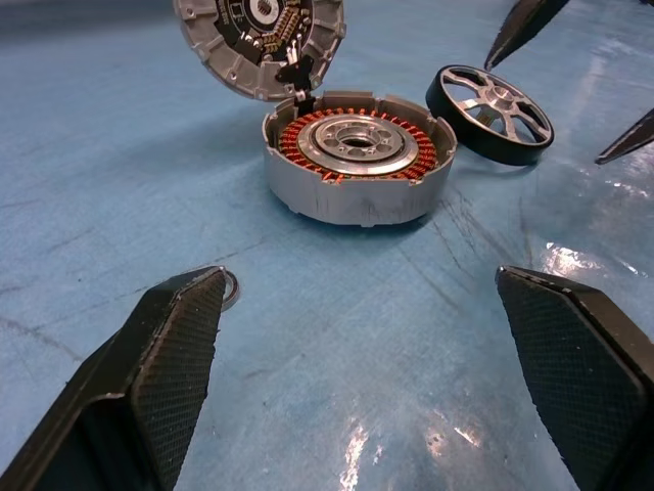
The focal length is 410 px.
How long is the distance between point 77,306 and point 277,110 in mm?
128

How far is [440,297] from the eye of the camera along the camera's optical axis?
165mm

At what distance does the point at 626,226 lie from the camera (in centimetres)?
21.0

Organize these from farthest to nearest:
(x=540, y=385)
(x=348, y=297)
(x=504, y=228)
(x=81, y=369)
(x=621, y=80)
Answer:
1. (x=621, y=80)
2. (x=504, y=228)
3. (x=348, y=297)
4. (x=540, y=385)
5. (x=81, y=369)

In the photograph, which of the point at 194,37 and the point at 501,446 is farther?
the point at 194,37

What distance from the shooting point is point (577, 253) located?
0.626ft

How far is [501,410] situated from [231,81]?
18.6cm

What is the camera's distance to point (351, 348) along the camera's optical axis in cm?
14.5

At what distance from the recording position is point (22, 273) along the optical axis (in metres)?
0.16

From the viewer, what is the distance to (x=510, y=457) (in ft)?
0.40

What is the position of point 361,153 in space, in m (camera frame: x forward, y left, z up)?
(0.193, -0.017, 0.045)

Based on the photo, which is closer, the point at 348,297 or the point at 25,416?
the point at 25,416

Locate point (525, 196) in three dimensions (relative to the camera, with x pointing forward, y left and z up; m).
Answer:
(0.223, -0.111, 0.029)

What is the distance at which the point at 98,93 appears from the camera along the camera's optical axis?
0.957ft

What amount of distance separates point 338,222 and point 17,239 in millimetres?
141

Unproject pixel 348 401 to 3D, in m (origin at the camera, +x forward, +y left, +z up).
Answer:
(0.130, -0.007, -0.049)

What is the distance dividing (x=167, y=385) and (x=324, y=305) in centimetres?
9.3

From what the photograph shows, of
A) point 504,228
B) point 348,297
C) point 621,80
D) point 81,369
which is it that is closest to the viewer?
point 81,369

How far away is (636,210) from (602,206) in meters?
0.02

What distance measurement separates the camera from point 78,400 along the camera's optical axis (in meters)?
0.06

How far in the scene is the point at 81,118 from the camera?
0.26 m

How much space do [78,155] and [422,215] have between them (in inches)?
7.65

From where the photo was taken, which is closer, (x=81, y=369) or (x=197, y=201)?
(x=81, y=369)
